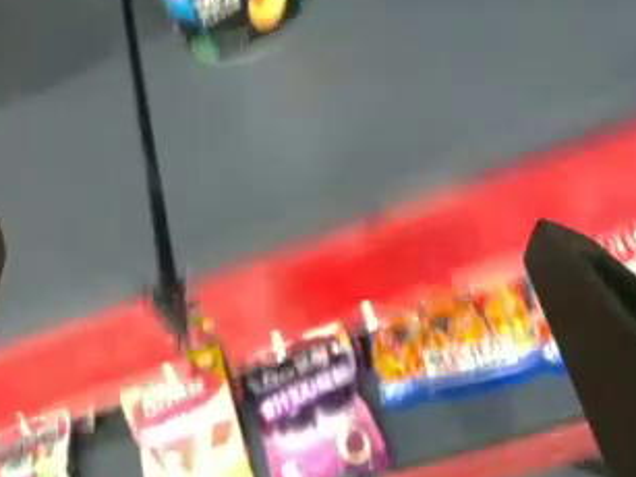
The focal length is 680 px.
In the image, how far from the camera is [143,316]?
26.4 centimetres

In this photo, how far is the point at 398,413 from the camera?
0.61 meters

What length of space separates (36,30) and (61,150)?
95 mm

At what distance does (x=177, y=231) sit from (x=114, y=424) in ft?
1.57

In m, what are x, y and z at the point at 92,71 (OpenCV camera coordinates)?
(-0.112, -0.083, 0.332)

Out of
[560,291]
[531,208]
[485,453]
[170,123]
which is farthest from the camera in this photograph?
[485,453]

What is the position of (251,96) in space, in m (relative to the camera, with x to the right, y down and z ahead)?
(-0.029, -0.060, 0.293)

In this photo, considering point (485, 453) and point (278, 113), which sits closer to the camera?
point (278, 113)

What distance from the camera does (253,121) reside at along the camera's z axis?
0.28 m

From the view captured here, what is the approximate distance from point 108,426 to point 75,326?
45.7 centimetres

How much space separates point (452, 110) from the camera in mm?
261

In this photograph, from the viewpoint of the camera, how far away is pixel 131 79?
32.0 centimetres

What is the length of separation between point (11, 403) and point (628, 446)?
0.839 ft

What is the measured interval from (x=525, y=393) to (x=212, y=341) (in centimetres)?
40.2

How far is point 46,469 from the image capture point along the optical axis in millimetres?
643

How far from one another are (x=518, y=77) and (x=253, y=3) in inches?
4.32

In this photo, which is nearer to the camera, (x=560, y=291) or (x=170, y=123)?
(x=560, y=291)

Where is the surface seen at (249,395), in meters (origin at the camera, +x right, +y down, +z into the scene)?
(-0.066, 0.151, 0.645)

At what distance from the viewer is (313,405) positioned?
24.32 inches

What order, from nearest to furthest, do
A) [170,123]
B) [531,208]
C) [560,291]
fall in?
1. [560,291]
2. [531,208]
3. [170,123]

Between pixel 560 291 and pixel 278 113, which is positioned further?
pixel 278 113

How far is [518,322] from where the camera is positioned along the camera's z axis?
60.2 cm

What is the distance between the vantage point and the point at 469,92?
0.26m
